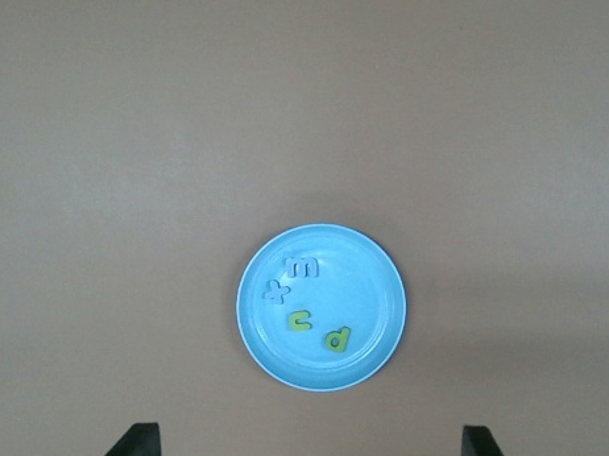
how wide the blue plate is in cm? 20 cm
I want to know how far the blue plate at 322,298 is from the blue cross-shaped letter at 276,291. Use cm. 6 cm
